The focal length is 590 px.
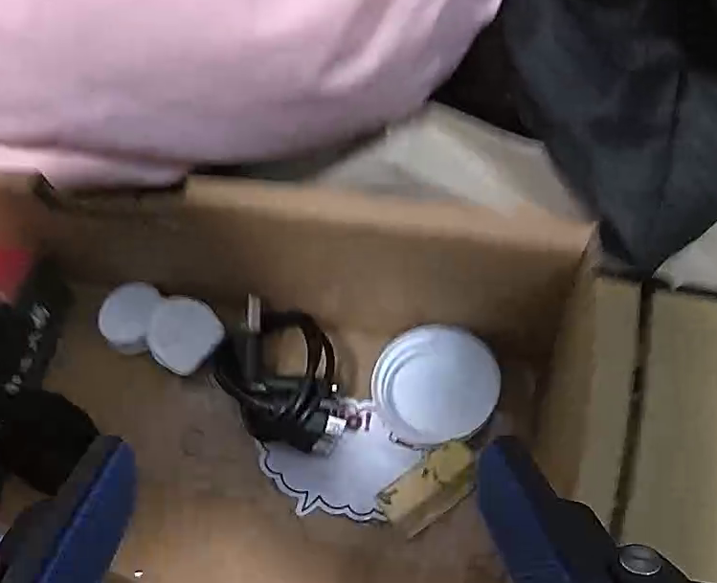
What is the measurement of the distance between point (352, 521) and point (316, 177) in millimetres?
147

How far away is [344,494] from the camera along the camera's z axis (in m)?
0.186

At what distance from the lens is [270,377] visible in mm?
193

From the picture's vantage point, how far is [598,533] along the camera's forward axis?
0.081m

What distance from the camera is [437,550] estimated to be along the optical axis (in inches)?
6.83

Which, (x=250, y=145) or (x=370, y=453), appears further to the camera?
(x=250, y=145)

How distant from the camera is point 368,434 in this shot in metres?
0.195

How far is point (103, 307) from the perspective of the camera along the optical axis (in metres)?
0.222

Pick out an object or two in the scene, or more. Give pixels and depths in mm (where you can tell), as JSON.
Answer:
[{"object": "box", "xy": [393, 236], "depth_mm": 163}, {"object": "tin", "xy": [436, 380], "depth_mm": 185}, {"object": "eraser", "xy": [428, 482], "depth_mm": 178}, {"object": "cable", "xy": [284, 376]}]

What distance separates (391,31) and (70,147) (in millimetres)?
132

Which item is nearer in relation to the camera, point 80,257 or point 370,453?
point 370,453

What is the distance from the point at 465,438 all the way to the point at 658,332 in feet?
0.297

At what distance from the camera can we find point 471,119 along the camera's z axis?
0.238m

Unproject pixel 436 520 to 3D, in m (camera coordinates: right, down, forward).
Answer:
(0.026, 0.073, 0.178)

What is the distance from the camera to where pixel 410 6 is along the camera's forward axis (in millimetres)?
180

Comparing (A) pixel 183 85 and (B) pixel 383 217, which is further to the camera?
(A) pixel 183 85

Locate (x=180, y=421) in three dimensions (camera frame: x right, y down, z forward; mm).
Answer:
(-65, 48, 206)

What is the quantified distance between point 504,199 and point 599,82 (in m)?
0.067
